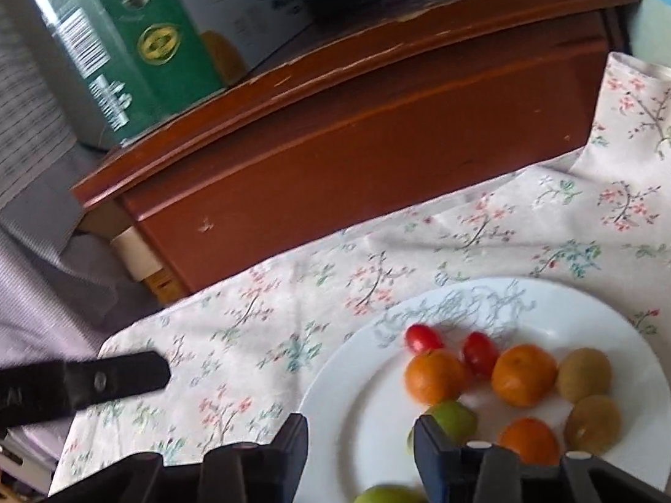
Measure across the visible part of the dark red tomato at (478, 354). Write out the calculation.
Physical size ≈ 2.2 cm
Endpoints: (472, 371), (487, 334)
Size in pixels = √((487 − 472)² + (371 − 334)²) = 40 px
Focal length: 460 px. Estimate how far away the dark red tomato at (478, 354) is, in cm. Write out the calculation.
Distance from the camera = focal length × physical size ÷ size in pixels = 460 × 2.2 ÷ 40 = 25.3 cm
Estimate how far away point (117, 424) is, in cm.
36.4
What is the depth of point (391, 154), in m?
0.35
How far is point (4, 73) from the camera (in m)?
0.43
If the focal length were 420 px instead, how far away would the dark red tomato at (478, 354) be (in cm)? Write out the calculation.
Distance from the camera = focal length × physical size ÷ size in pixels = 420 × 2.2 ÷ 40 = 23.1 cm
